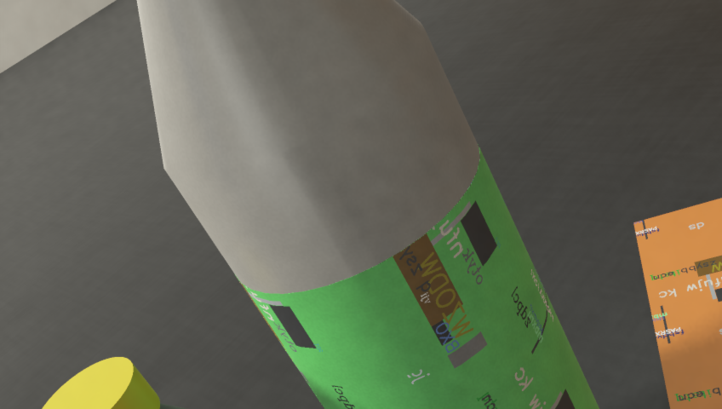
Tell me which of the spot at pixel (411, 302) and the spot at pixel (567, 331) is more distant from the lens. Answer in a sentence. Seen from the camera, of the spot at pixel (411, 302) and the spot at pixel (567, 331) the further one is the spot at pixel (567, 331).
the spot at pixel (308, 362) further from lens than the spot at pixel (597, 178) No.
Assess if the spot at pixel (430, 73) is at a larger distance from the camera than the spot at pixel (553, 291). No.
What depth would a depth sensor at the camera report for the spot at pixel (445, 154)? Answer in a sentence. Relative to the camera, the spot at pixel (445, 154) sits at a depth of 0.20 m.
